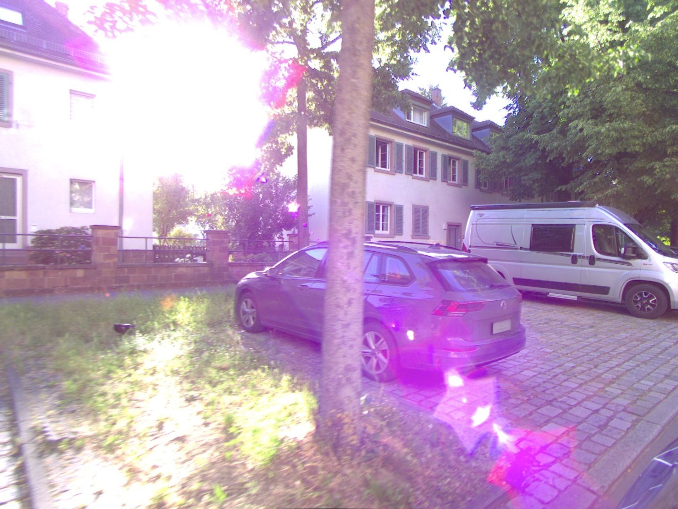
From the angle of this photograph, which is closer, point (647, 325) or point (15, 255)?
point (647, 325)

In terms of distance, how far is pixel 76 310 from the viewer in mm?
6442

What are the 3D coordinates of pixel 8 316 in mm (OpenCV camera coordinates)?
(-4615, 834, 5783)

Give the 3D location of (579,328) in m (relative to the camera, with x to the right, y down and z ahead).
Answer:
(4.23, 1.25, 7.51)

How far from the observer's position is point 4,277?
29.2 feet

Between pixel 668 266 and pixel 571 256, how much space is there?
184 centimetres

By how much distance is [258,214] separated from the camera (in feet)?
55.6

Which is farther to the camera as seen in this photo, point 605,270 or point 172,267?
point 172,267

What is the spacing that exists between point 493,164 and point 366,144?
17094mm

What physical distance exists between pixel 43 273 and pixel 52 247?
2.84 m

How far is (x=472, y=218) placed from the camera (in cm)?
1226

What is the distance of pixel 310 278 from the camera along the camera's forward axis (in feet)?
18.0

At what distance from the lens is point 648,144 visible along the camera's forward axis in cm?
1156

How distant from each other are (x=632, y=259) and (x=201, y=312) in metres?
9.05

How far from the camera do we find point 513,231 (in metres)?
11.3

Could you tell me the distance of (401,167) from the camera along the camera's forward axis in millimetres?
19482

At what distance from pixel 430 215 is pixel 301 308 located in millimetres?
16683

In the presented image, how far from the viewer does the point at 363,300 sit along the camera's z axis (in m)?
4.67

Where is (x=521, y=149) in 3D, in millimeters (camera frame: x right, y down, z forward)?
(7695, -4280, 17906)

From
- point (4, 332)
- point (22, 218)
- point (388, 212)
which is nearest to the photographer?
point (4, 332)

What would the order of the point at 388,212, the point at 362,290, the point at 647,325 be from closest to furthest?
1. the point at 362,290
2. the point at 647,325
3. the point at 388,212

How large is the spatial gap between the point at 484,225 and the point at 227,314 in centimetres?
794

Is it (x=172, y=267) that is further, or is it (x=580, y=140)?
(x=580, y=140)
